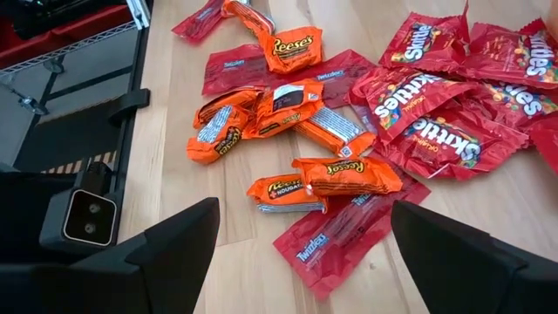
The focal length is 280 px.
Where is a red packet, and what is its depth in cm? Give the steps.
Location: (324, 244)
Opposite edges: (296, 272), (407, 175)
Apparent size = sqrt((407 - 296)^2 + (272 - 175)^2) = 147 px
Actual size ≈ 10.9 cm
Depth = focal length * actual size / apparent size = 280 * 10.9 / 147 = 20.8 cm
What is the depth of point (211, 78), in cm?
32.0
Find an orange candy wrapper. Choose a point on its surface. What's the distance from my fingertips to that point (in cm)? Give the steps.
Where the fingertips would meet: pixel (307, 207), depth ≈ 10.9 cm
Orange candy wrapper: pixel (334, 175), depth ≈ 19.8 cm
Ahead = object depth - fingertip depth = 19.8 - 10.9 = 8.9 cm
Right of the fingertips ≈ 2.7 cm
Down from the fingertips ≈ -0.7 cm
Straight-line distance = sqrt(ahead^2 + right^2 + down^2) = sqrt(8.9^2 + 2.7^2 + (-0.7)^2) = 9.3 cm
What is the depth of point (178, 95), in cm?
33.3
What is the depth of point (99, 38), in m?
1.571
